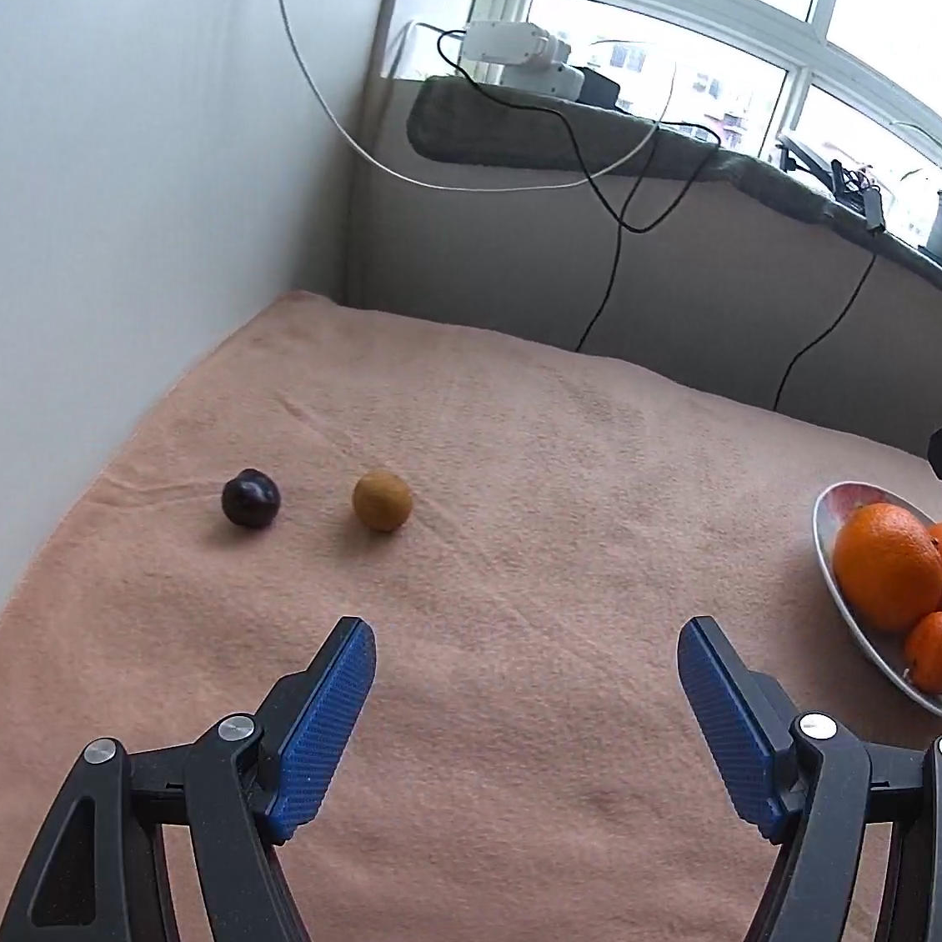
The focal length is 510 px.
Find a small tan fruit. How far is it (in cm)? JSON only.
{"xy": [381, 501], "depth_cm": 21.6}
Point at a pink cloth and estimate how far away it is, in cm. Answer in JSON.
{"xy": [529, 836], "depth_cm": 14.1}
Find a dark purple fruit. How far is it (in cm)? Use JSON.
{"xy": [252, 501], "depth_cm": 20.2}
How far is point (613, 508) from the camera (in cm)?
26.9
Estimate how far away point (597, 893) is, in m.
0.128
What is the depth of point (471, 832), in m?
0.138
